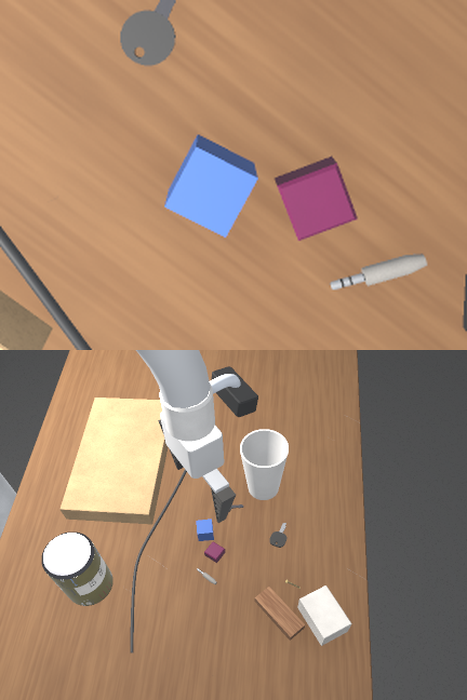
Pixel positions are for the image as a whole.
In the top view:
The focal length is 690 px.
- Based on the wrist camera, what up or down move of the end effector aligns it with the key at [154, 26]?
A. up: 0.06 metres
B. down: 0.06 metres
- A. up: 0.06 metres
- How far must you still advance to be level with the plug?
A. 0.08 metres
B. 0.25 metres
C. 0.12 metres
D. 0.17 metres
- C. 0.12 metres
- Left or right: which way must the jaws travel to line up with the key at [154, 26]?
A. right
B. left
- B. left
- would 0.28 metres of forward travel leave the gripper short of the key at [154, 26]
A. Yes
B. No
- B. No
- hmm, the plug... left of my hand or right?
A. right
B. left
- A. right
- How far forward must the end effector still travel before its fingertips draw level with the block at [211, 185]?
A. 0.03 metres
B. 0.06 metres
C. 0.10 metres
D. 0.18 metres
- C. 0.10 metres
